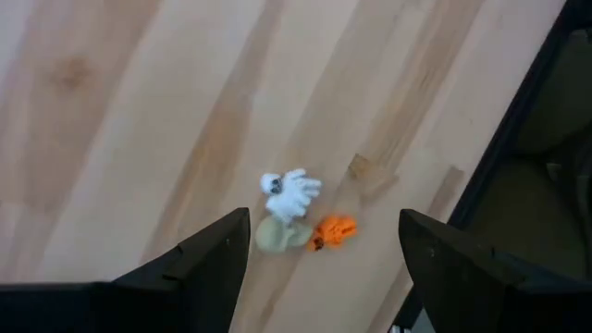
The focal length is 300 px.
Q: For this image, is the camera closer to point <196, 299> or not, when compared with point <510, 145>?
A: yes
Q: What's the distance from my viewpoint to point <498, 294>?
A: about 0.061 m
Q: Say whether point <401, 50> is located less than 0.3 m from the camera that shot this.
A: yes
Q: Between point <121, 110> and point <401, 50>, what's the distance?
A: about 0.165 m
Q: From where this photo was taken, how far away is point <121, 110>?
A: about 0.150 m
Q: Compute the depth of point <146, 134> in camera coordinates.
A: about 0.155 m
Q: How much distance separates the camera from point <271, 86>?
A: about 0.169 m
